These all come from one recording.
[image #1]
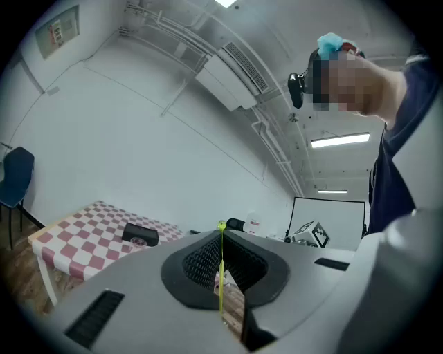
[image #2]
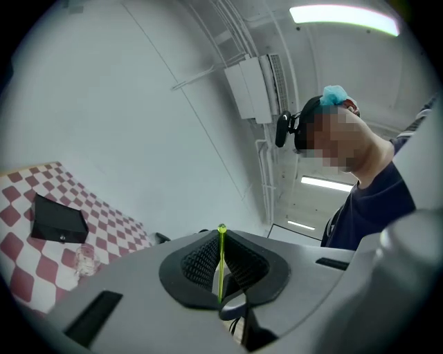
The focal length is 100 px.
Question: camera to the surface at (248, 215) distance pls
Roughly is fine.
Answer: 3.2 m

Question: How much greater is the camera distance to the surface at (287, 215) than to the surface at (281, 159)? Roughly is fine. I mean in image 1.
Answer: 1.6 m

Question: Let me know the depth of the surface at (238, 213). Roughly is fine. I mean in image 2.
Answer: 2.7 m

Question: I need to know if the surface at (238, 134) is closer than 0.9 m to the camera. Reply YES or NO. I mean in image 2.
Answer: NO

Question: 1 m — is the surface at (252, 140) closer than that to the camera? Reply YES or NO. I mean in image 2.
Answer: NO

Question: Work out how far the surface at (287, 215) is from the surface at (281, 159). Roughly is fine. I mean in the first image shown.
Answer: 3.0 m

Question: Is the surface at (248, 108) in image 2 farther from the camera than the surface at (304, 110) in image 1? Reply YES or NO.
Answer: NO

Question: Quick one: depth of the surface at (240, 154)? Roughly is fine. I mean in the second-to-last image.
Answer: 2.1 m

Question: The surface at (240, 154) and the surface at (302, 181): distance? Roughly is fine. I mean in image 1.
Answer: 3.6 m

